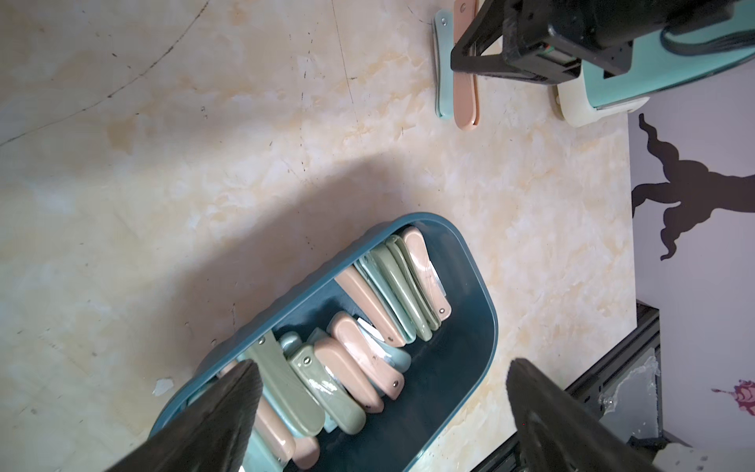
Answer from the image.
### Distance between end-effector fingertips and the dark teal storage box at (452,361)? Give it in cm. A rough figure will do.
19

